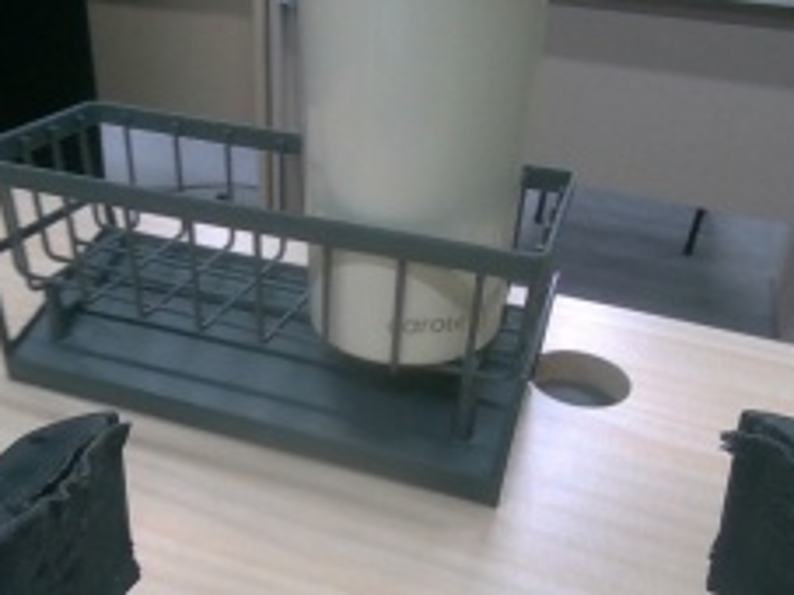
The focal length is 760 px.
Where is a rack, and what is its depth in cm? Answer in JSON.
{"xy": [159, 243], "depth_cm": 37.9}
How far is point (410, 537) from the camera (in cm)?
28.1
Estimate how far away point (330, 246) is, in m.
0.264
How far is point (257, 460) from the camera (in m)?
0.311
